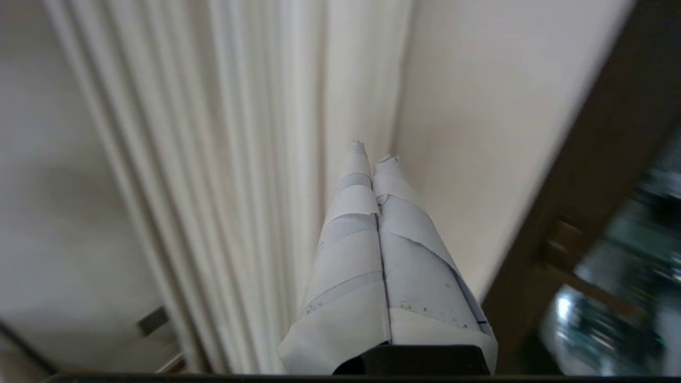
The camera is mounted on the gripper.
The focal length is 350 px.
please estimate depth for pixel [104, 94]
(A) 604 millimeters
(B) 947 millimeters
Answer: (A)
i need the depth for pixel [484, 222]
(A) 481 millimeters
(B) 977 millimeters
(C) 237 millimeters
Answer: (A)
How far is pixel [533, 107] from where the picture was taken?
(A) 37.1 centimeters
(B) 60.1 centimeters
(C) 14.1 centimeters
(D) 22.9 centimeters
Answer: (A)
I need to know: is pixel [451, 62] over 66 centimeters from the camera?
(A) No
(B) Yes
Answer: (A)
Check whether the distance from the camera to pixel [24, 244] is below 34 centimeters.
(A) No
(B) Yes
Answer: (A)
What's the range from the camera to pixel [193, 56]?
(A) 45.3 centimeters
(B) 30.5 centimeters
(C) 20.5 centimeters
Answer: (A)
